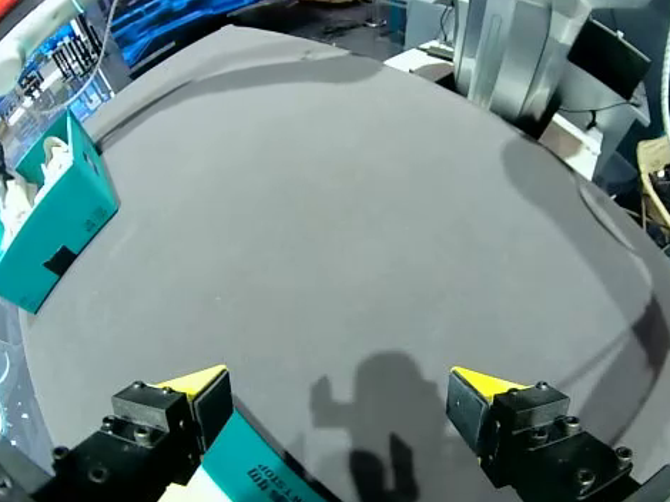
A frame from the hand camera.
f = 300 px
Query: Under 60 centimetres from the camera, the table @ (378, 238)? (Y/N)
Result: Y
Query: Is the surface at (382, 44) set back farther from the camera than the surface at (593, 231)? (Y/N)
Result: Y
Query: Quick one: depth of the surface at (529, 49) in cm? No need to be exact. Write numbers in words.
Result: Fifty-two centimetres
Query: how much behind the surface at (228, 445) is the surface at (409, 129)
Measure in cm. No need to be exact. Write numbers in words.
Result: Twenty-five centimetres
Query: how far apart the surface at (298, 350) and the table @ (378, 238)
Measure in cm. No need to be exact. Write numbers in words.
Result: Sixteen centimetres
Query: The surface at (298, 350) and the surface at (264, 241): which one is nearer to the camera?
Result: The surface at (298, 350)
Query: Compute the norm of the vector from the surface at (409, 129) to the surface at (228, 445). Measure in cm. No need to be exact. Write numbers in words.
Result: Forty-nine centimetres
